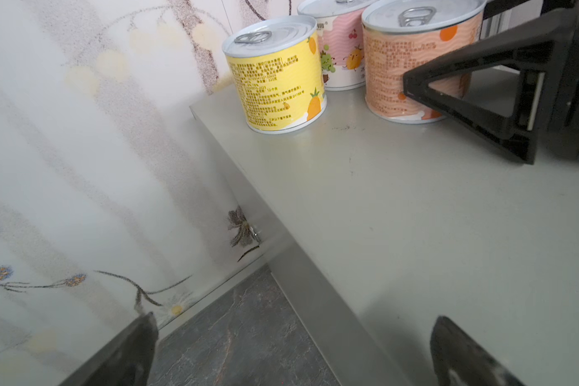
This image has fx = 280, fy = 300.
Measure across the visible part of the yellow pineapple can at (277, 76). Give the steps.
True size ≈ 6.6 cm
Edge pixels: (235, 84), (321, 68)
Size in pixels = √((321 - 235)² + (84 - 68)²) = 87 px
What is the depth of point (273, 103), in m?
0.210
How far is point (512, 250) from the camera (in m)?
0.120
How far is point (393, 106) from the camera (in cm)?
19.8
